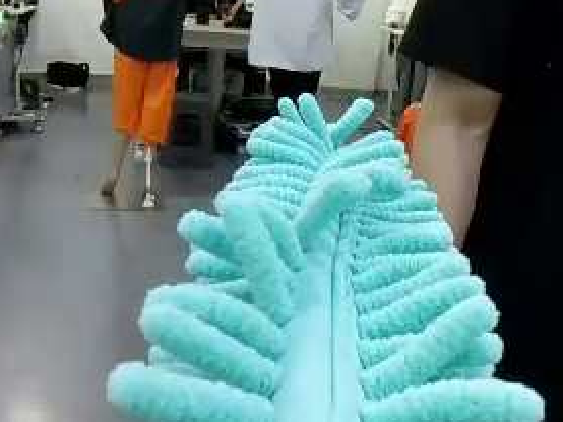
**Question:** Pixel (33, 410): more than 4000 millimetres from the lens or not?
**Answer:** No.

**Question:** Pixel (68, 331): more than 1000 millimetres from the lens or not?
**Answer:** Yes.

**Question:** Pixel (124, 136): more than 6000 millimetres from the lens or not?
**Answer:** No.

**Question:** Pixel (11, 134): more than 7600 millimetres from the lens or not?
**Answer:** No.

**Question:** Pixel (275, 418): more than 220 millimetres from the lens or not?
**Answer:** No.

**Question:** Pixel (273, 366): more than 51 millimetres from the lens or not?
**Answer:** Yes.

